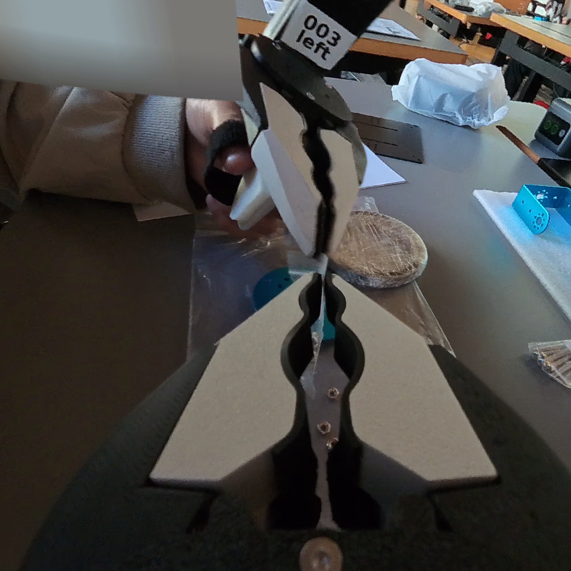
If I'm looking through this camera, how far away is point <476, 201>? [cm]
39.2

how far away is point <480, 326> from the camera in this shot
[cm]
25.0

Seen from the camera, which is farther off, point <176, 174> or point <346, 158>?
point <176, 174>

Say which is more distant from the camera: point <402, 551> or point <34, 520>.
point <34, 520>

